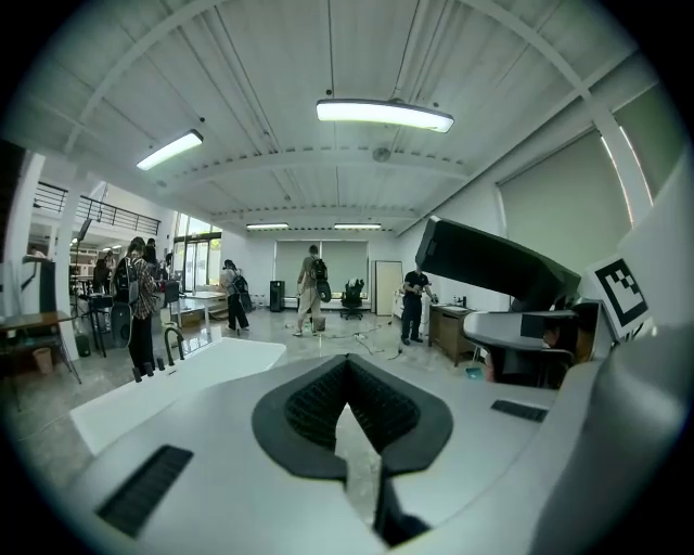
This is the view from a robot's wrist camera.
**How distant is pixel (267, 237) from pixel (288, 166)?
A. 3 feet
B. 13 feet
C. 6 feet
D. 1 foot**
B. 13 feet

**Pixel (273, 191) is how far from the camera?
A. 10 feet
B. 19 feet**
A. 10 feet

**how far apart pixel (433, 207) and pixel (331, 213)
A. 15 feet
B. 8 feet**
B. 8 feet

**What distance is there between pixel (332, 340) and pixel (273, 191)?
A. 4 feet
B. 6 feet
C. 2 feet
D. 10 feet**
D. 10 feet

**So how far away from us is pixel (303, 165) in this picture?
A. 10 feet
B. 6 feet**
B. 6 feet

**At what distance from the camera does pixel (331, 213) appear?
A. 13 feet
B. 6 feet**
A. 13 feet

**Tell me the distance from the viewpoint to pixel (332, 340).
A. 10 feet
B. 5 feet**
A. 10 feet

